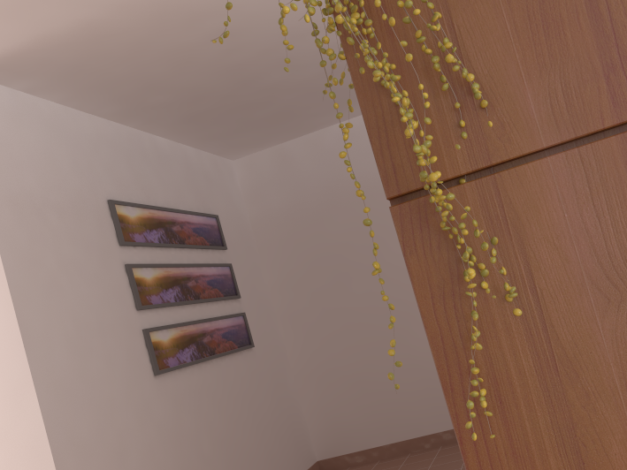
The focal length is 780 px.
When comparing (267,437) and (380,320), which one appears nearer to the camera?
(267,437)

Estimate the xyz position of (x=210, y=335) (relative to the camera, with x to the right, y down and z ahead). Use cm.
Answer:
(-63, 61, 478)

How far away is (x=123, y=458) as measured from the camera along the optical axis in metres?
3.53

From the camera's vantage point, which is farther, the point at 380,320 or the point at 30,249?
the point at 380,320

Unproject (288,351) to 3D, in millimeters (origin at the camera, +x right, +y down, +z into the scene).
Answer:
(-189, 889, 5962)

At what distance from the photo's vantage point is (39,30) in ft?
10.3

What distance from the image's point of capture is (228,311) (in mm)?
5160

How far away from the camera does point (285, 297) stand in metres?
5.99

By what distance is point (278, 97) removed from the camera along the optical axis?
488 centimetres

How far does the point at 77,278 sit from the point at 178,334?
2.91 ft

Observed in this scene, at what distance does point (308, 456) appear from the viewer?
5719 mm

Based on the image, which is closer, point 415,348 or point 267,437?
point 267,437

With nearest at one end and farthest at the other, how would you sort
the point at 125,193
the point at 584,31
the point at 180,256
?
the point at 584,31 → the point at 125,193 → the point at 180,256

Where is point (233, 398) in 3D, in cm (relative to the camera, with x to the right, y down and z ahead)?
(-49, 102, 482)

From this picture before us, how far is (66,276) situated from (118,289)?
41cm

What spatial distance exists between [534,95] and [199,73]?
334 cm

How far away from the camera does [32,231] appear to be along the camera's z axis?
11.3ft

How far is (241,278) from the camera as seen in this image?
556 centimetres

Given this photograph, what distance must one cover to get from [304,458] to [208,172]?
7.13 feet

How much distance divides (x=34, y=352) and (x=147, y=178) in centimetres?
167

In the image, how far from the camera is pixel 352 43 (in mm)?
980

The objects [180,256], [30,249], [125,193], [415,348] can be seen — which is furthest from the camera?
[415,348]

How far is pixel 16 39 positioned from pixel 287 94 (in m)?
1.99
